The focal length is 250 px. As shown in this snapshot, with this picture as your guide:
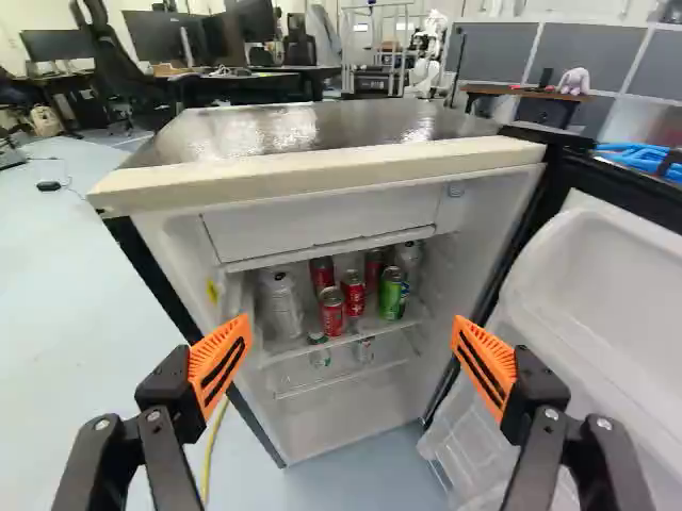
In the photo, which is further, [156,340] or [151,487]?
[156,340]

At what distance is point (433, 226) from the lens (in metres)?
0.431

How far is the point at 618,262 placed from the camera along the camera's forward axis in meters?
0.245

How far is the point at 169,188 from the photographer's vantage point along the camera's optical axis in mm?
198

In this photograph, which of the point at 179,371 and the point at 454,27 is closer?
the point at 179,371

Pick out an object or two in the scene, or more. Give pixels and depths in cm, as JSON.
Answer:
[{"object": "drink cans", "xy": [333, 311], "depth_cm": 50.2}]

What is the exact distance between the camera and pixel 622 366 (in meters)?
0.248

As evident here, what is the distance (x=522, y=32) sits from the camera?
2274 millimetres

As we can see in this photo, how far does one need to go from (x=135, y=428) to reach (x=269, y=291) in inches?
14.36

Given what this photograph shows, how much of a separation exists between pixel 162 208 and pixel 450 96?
125.49 inches

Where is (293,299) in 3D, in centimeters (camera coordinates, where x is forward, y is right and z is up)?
(48.9, -11.1, -6.5)

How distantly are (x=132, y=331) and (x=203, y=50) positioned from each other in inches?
90.57

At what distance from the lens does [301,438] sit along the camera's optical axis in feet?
2.399

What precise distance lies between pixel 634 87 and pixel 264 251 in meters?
3.622

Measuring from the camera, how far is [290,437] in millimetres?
733

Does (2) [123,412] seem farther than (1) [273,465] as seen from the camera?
Yes

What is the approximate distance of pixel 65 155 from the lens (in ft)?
9.695

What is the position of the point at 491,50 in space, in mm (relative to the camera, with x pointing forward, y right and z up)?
(2429, 1370, 2102)
